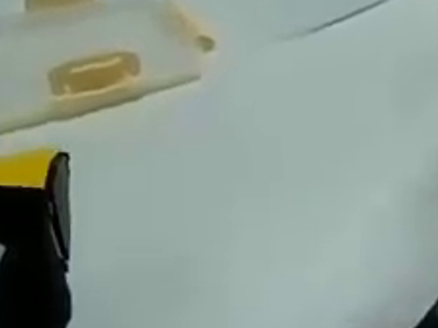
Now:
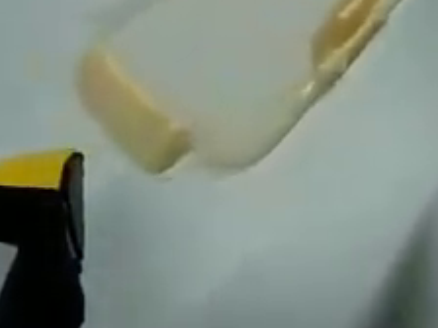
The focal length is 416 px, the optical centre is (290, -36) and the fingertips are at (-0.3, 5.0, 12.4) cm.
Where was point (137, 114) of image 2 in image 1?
out of view
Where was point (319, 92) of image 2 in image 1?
[60, 116]
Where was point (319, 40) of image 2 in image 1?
[55, 77]
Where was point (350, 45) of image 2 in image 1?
[89, 96]
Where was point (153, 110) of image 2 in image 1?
out of view
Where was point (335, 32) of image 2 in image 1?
[68, 79]
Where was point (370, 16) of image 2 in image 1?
[116, 85]
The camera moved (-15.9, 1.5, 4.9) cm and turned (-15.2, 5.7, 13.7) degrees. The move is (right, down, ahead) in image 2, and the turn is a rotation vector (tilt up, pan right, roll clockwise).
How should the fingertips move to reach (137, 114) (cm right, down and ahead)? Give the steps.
Same point in image 1: out of view, so can't triangulate
Estimated depth ≈ 15.0 cm
Right of the camera ≈ -6.1 cm
Down from the camera ≈ 6.0 cm
From the fingertips = (right, down, depth) − fingertips = (-6.1, 6.0, 15.0) − (-0.3, 5.0, 12.4) = (-5.8, 1.0, 2.6) cm
Between the fingers? no
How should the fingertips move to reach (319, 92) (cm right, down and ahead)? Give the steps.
Same point in image 1: (60, 116)
Lens distortion: too large to triangulate
Estimated depth ≈ 17.6 cm
Right of the camera ≈ 1.3 cm
Down from the camera ≈ 5.6 cm
From the fingertips = (right, down, depth) − fingertips = (1.3, 5.6, 17.6) − (-0.3, 5.0, 12.4) = (1.6, 0.6, 5.2) cm
Between the fingers? no
